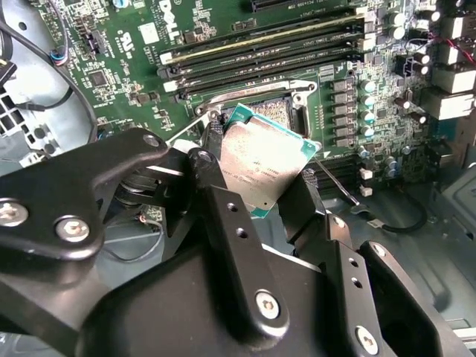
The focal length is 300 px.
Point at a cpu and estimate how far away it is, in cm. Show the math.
Position in the image: (260, 159)
Opposite edges: (221, 147), (289, 182)
Apparent size = √((289 - 221)² + (182 - 147)²) = 76 px
Real size ≈ 3.8 cm
Distance = focal length · real size / apparent size = 300 · 3.8 / 76 = 15.0 cm
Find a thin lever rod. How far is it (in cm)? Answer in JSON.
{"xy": [338, 187], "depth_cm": 28.6}
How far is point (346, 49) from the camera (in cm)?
22.1
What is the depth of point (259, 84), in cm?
23.8
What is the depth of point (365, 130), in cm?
25.5
